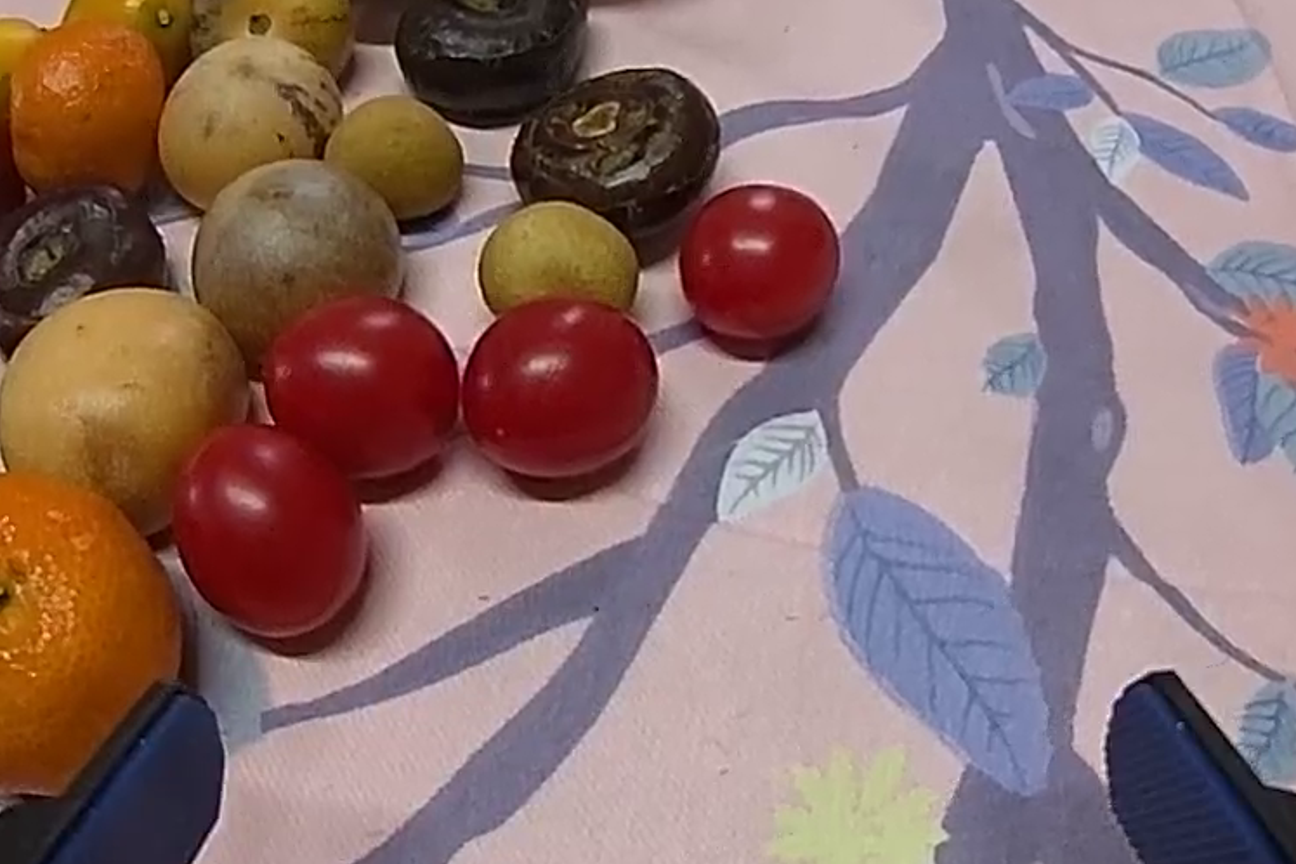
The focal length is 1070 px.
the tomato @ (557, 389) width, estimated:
3 cm
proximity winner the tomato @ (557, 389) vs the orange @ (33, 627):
The orange
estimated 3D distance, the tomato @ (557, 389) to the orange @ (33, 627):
9 cm
